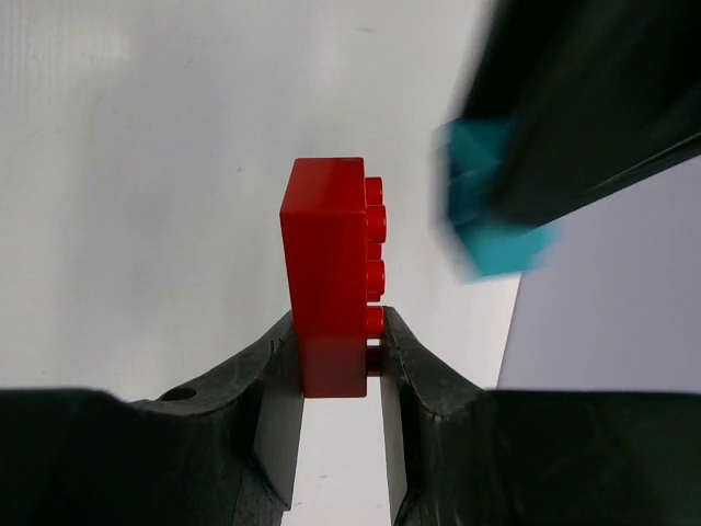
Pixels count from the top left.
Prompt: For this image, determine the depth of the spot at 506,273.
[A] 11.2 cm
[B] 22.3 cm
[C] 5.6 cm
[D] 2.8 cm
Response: [A] 11.2 cm

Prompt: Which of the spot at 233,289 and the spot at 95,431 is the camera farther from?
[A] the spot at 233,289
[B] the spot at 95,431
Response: [A] the spot at 233,289

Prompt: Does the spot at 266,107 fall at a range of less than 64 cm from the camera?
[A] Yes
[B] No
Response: [A] Yes

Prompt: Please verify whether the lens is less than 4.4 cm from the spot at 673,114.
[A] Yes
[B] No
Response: [B] No

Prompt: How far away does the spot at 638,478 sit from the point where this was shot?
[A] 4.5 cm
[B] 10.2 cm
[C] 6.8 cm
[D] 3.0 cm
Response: [D] 3.0 cm

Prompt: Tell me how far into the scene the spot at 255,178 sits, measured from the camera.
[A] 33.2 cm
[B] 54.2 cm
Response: [A] 33.2 cm

